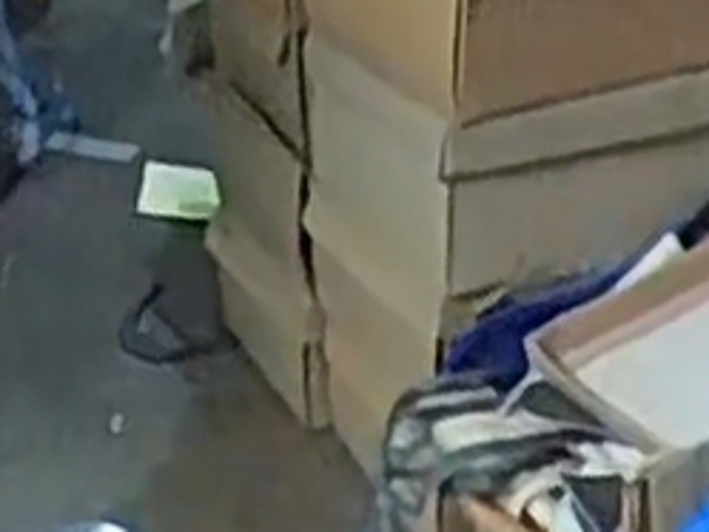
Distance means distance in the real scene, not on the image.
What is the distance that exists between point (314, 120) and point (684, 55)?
8.74 inches

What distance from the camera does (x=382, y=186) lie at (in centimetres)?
111.5

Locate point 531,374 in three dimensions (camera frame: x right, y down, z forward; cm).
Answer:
(9.7, 6.0, 109.2)

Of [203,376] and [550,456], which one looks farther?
[203,376]

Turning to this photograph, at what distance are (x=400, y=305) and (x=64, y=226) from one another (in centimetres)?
49.6

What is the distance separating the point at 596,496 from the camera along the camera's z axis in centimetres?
101.7

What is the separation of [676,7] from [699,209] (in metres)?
0.12

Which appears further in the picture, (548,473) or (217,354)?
(217,354)

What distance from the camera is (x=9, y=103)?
159.3 centimetres

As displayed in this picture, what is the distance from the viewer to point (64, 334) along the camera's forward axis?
56.23 inches

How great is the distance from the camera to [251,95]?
1280 millimetres

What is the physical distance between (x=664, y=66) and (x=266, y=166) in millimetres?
300

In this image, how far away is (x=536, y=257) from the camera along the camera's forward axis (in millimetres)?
1105

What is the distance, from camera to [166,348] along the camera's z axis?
1.42 meters

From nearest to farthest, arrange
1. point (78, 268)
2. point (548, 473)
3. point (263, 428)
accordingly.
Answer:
point (548, 473)
point (263, 428)
point (78, 268)

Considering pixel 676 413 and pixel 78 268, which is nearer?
pixel 676 413

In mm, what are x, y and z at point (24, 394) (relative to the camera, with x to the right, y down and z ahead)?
(-226, 88, 1352)

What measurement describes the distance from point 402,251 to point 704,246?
17.1 centimetres

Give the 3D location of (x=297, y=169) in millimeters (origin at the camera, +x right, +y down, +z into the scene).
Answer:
(-35, -60, 1229)

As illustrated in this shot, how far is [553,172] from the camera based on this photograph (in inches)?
43.06

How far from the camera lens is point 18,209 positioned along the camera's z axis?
61.19 inches

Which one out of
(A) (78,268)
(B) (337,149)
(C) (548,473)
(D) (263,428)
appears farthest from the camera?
(A) (78,268)

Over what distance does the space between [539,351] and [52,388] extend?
418 mm
